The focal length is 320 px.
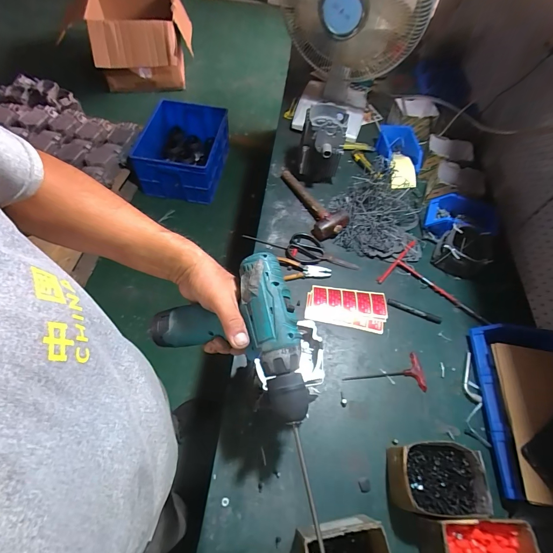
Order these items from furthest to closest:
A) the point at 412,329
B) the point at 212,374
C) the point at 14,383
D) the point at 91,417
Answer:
the point at 212,374 > the point at 412,329 > the point at 91,417 > the point at 14,383

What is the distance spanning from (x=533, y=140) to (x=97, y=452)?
1187 millimetres

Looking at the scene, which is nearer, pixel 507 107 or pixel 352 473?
pixel 352 473

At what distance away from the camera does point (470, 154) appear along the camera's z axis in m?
1.063

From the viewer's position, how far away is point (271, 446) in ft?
2.123

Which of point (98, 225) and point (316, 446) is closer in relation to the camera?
point (98, 225)

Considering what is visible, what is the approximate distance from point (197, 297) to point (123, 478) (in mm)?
189

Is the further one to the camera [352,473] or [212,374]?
[212,374]

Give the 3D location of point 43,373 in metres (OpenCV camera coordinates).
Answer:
(-0.145, 0.060, 0.201)

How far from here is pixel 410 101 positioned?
1.169 meters

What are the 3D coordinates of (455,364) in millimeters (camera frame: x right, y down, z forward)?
(424, 209, 762)

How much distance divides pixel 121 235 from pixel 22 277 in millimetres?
172

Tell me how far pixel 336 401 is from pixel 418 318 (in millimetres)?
306

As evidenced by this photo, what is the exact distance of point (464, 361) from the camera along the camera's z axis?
767mm

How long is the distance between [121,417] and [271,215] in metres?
0.771

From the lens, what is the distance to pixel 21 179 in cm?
28.9

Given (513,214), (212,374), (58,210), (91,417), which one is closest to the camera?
(91,417)

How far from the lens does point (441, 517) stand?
0.545 meters

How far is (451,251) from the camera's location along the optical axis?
0.844 m

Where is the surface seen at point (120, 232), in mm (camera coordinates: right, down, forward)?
(-181, -51, 373)

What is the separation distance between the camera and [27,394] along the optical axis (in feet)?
0.617

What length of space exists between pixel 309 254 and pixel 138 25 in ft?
7.495

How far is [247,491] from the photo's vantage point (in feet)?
1.991
